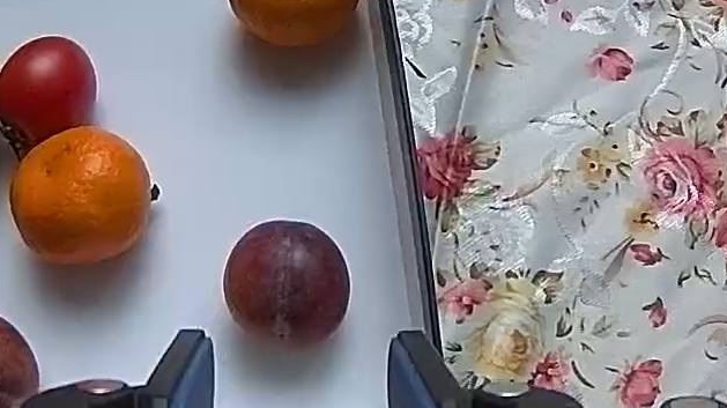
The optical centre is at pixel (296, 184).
**Question:** Assuming the axes x right, y down, z forward, what is the location of the plum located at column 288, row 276 in centimeters relative to the camera?
**Answer:** (-0.4, 3.6, 22.5)

